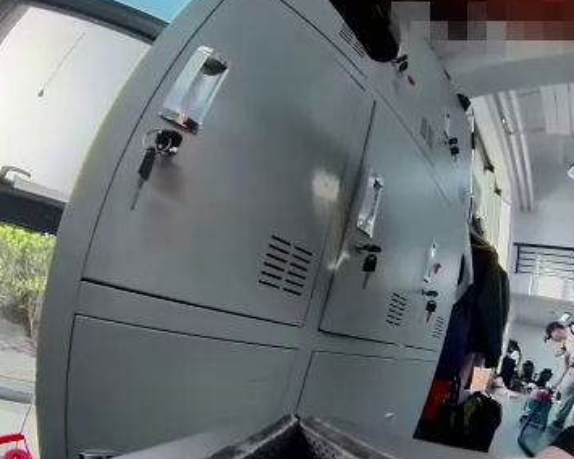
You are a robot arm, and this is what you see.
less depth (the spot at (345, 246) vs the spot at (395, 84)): the spot at (345, 246)
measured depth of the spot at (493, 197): 475.2 centimetres
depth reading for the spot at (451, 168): 67.0 centimetres
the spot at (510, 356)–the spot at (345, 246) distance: 781.0 centimetres
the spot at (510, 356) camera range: 446.8 centimetres
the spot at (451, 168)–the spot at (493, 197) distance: 591.4 centimetres
